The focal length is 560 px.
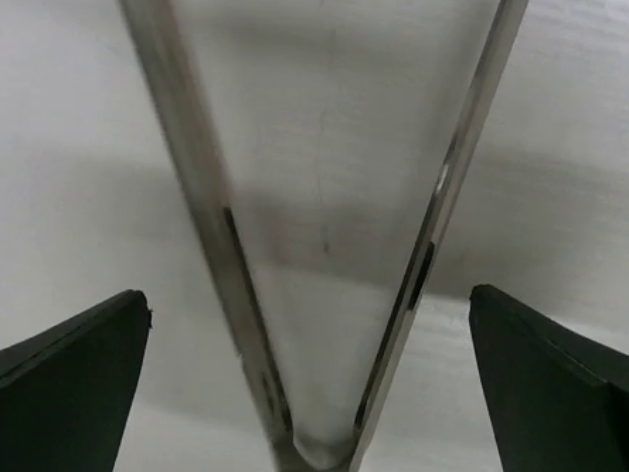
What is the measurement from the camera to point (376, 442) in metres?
0.186

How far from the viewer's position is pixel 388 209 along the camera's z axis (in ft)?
0.509

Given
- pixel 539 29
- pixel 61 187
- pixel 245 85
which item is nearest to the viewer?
pixel 539 29

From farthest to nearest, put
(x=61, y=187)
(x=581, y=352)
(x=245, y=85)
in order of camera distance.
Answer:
(x=61, y=187)
(x=245, y=85)
(x=581, y=352)

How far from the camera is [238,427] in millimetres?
197

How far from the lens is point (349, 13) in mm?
139

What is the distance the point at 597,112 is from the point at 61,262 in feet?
0.549

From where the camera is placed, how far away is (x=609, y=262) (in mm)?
146

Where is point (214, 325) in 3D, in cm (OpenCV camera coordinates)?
(-3.2, 2.9, 18.3)

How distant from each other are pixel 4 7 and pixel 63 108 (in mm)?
31

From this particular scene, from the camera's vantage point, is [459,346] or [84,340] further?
[459,346]

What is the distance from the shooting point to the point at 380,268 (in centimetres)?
16.2

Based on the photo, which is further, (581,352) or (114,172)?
(114,172)

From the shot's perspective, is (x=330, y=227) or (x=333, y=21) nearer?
(x=333, y=21)

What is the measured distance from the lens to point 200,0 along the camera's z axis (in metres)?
0.146

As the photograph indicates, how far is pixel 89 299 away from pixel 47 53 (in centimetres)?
8.0

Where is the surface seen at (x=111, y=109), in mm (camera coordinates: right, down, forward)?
(-59, -37, 163)

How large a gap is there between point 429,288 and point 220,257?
64 mm

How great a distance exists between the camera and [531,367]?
103 mm

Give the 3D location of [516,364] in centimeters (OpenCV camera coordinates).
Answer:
(4.0, 2.6, 11.1)

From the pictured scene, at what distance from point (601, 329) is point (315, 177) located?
0.296 feet

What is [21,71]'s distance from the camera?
165 millimetres

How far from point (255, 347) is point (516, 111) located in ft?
0.349
